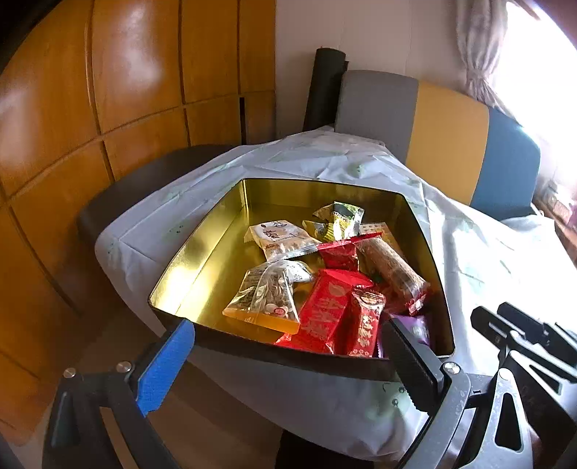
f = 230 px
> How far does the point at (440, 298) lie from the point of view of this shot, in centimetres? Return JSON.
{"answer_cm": 18}
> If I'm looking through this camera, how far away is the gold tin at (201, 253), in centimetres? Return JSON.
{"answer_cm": 27}
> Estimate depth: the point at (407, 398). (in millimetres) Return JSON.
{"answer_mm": 139}
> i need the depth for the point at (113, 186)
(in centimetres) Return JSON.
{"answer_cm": 53}
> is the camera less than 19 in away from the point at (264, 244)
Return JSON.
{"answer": true}
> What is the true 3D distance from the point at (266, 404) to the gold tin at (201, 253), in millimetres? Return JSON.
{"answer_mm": 191}
